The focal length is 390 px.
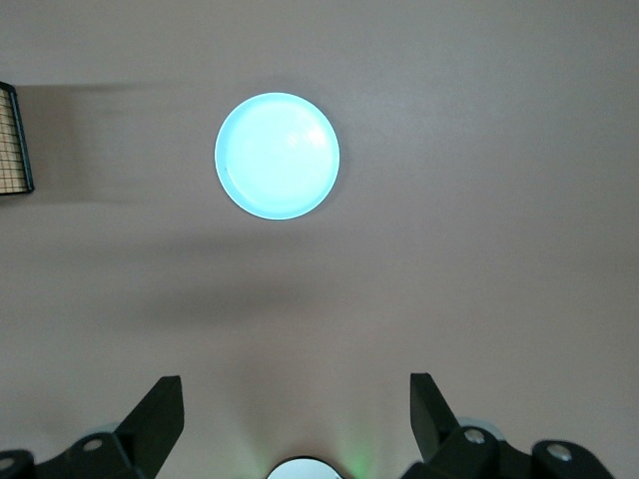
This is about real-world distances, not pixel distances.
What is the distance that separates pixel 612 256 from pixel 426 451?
659mm

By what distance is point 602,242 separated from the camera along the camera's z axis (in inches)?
24.19

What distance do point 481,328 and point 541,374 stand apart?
0.460 ft

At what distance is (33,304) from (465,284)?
71.3 cm

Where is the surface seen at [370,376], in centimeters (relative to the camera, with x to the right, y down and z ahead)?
(8.4, 23.2, 66.0)

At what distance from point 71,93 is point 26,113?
7.6 cm

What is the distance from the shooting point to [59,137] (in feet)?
1.909

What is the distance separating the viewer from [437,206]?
0.603m

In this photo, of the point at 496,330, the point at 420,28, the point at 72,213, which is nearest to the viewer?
the point at 420,28

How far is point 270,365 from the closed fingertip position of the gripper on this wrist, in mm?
521

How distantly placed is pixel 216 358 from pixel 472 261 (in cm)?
45.5

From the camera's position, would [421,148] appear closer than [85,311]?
Yes

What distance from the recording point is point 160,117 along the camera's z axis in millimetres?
577

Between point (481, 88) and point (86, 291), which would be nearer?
point (481, 88)

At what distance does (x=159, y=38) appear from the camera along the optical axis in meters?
0.555

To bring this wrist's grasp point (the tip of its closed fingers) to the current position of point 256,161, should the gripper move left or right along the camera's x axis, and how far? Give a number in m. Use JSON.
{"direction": "left", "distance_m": 0.090}

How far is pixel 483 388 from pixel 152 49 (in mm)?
759

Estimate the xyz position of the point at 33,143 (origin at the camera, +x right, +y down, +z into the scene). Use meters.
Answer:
(-0.440, -0.149, 0.583)

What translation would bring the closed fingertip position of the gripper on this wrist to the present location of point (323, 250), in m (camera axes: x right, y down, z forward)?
(0.014, -0.044, 0.454)

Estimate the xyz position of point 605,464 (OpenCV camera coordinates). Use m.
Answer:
(0.512, 0.404, 0.694)

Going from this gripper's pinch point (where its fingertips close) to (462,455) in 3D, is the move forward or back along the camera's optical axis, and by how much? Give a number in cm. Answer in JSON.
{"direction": "back", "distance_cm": 6.7}

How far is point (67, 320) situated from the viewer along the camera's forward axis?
0.640 metres

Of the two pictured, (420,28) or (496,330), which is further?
(496,330)

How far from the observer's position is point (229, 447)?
0.687 metres

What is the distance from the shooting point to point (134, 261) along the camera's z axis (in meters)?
0.620

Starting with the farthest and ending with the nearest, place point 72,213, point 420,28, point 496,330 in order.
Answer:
1. point 496,330
2. point 72,213
3. point 420,28

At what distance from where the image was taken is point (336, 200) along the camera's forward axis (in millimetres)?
602
